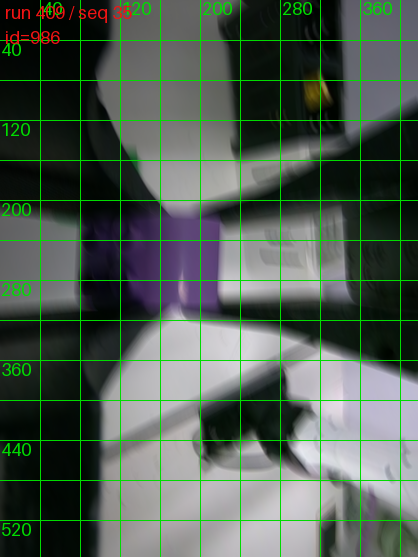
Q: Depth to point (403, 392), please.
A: 67.0 cm
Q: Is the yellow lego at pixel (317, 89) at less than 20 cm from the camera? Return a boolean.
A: false
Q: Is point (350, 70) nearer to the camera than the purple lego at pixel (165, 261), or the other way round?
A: the purple lego at pixel (165, 261)
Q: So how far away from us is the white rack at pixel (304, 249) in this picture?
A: 46.7 cm
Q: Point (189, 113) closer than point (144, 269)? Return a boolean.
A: false
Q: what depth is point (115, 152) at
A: 8.5 cm
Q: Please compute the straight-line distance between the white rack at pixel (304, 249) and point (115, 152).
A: 41.3 cm
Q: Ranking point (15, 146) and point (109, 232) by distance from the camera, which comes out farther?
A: point (109, 232)
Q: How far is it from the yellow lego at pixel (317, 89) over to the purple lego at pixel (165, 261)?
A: 46.4 cm
